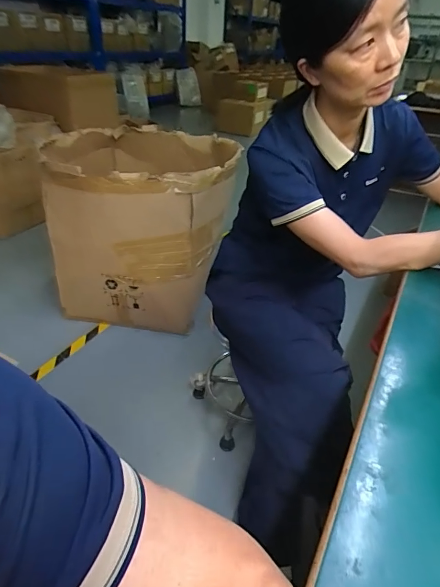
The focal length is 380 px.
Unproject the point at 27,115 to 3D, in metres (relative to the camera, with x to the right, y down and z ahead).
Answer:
(-1.168, -1.081, 2.291)

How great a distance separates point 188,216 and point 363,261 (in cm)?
71.4

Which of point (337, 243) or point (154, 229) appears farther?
point (154, 229)

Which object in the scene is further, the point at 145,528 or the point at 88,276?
the point at 88,276

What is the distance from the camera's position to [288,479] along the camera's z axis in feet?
2.477

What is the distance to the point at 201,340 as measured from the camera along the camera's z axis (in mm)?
1508

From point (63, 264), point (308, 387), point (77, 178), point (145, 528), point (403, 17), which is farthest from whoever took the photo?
point (63, 264)

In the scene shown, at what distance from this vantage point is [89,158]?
1773 millimetres

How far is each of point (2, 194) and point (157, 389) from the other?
1276 mm

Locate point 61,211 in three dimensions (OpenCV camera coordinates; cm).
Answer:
(-52.7, -27.2, 125.9)

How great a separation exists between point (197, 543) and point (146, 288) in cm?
121.6

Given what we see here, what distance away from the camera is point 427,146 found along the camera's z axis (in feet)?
2.727

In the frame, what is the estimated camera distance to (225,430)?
3.808 ft

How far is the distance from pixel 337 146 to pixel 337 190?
0.112 metres

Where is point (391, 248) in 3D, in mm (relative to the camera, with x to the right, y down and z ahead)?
(294, -77, 645)

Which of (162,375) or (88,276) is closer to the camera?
(88,276)

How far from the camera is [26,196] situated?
6.133 feet

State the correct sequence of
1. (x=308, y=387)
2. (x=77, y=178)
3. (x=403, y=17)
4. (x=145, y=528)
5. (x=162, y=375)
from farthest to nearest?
1. (x=162, y=375)
2. (x=77, y=178)
3. (x=308, y=387)
4. (x=403, y=17)
5. (x=145, y=528)

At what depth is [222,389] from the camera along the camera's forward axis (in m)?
1.329

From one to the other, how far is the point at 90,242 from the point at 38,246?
93.5 cm

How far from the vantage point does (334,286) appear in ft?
3.102

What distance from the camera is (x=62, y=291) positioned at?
1420mm

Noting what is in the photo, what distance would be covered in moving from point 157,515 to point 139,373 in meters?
1.327
